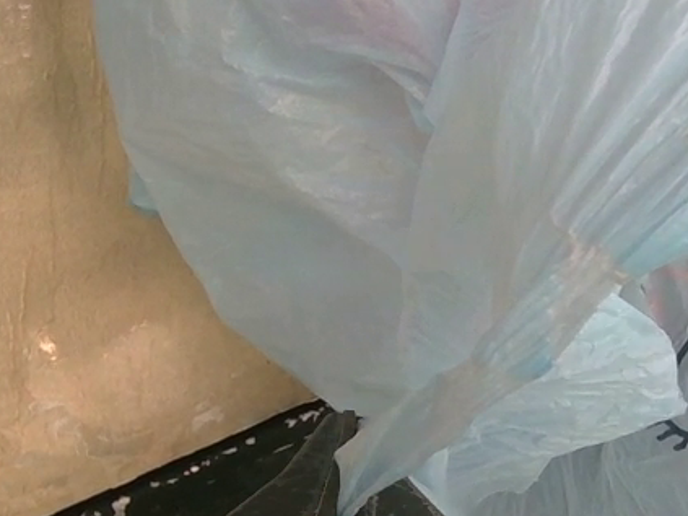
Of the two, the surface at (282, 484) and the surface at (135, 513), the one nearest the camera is the surface at (282, 484).
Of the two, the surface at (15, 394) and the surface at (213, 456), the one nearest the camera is the surface at (15, 394).
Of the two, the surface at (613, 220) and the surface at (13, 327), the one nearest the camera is the surface at (613, 220).
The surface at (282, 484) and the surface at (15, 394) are sixteen centimetres apart.
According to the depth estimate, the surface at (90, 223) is twenty-three centimetres from the camera.
